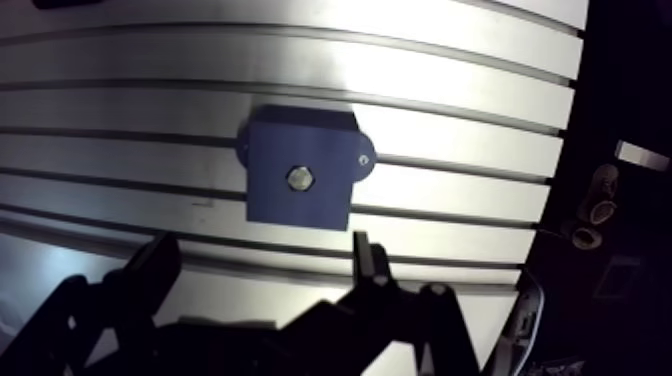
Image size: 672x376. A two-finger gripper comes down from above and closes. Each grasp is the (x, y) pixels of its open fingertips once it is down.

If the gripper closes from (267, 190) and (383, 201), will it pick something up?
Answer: No

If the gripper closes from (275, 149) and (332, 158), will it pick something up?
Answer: No

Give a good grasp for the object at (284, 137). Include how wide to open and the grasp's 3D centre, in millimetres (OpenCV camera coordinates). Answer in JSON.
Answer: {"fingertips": [[243, 160], [363, 173]], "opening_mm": 90, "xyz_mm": [-21, -24, 284]}

